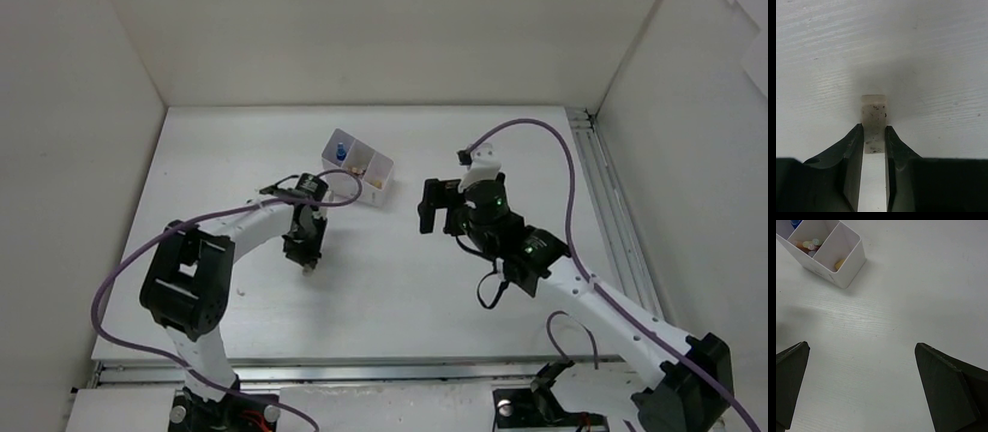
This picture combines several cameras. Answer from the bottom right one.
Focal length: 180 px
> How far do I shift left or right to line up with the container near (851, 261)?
2.0 cm left or so.
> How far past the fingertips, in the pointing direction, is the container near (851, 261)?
The container near (851, 261) is 24.2 cm ahead.
